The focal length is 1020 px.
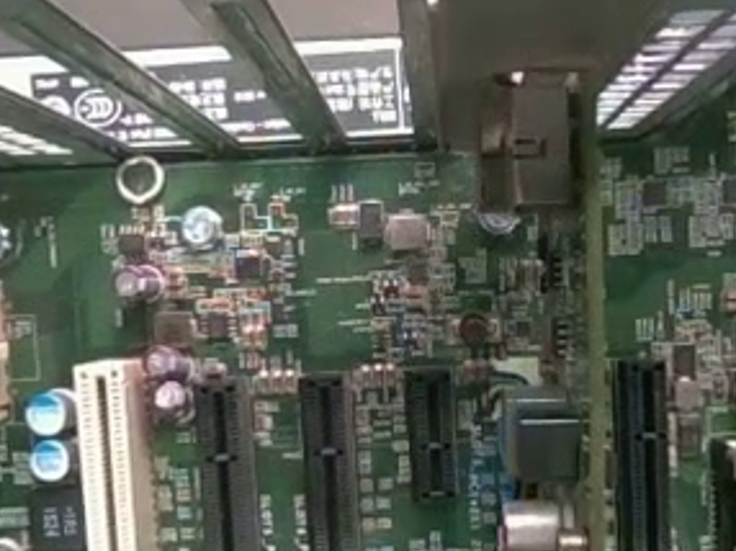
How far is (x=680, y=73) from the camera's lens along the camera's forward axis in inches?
5.42

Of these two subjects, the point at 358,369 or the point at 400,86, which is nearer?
the point at 400,86

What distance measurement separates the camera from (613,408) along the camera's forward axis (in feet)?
0.639

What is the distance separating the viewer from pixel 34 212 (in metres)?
0.205

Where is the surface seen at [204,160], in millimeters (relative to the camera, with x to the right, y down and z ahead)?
(-31, -22, 203)

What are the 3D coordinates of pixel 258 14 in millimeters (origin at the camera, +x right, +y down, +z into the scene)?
(-11, -26, 108)

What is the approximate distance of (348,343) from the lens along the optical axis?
0.201 m

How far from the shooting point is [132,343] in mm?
203

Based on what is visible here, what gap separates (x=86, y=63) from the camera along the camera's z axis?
12.6 cm

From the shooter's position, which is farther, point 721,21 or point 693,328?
point 693,328

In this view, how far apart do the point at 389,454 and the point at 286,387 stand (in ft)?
0.080

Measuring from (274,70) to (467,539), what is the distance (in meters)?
0.106

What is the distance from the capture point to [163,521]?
202mm

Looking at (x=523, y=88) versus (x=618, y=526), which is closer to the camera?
(x=523, y=88)

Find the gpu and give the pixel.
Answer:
(585, 490)

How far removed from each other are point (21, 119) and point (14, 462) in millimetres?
78

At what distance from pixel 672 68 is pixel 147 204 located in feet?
0.358

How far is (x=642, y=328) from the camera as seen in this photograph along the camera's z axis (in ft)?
0.648
